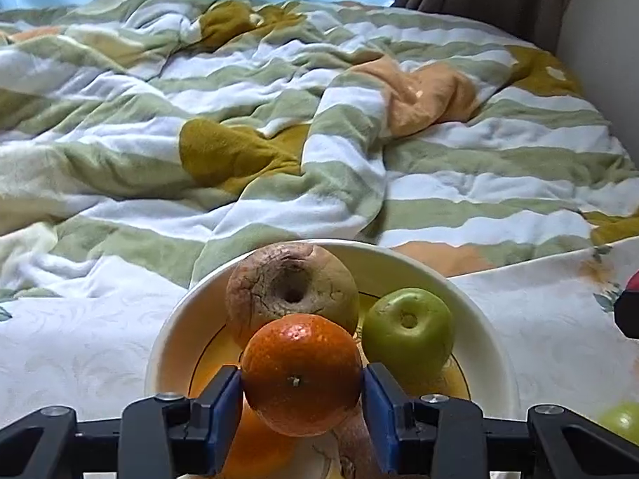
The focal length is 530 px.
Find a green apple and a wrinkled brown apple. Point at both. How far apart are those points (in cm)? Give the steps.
Green apple: at (407, 334), depth ~ 26.8 cm
Wrinkled brown apple: at (292, 287), depth ~ 27.0 cm
Difference across the image ~ 6.5 cm
Depth difference = 27.0 - 26.8 = 0.2 cm
Distance = sqrt(difference across the image**2 + depth difference**2) = sqrt(6.5**2 + 0.2**2) = 6.5 cm
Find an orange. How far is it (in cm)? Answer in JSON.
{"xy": [302, 376], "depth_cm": 13.6}
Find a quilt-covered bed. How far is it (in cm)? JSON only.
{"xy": [164, 106], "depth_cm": 70.8}
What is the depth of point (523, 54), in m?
1.008
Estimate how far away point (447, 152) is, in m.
0.787
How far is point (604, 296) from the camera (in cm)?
36.4
